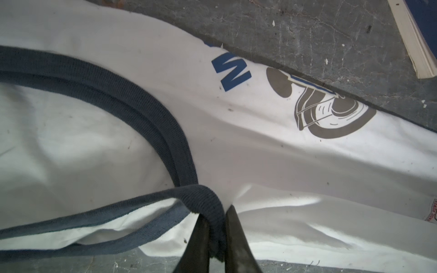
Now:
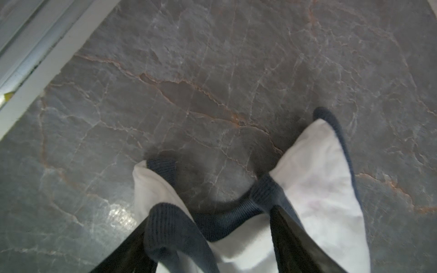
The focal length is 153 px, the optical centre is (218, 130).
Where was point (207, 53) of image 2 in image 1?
out of view
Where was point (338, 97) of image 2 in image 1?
out of view
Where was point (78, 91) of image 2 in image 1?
out of view
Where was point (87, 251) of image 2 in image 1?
out of view
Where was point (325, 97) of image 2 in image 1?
out of view
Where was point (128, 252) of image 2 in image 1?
on the gripper
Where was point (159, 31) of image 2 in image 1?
out of view
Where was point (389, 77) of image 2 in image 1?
out of view
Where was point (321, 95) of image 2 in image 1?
out of view
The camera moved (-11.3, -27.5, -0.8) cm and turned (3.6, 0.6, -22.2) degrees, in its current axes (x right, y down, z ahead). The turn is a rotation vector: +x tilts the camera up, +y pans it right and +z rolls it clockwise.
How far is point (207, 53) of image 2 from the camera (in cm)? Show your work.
Same point in image 1: out of view, so can't triangulate
Depth ≈ 10.3 cm
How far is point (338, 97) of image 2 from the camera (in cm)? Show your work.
Same point in image 1: out of view, so can't triangulate
Depth ≈ 12.2 cm
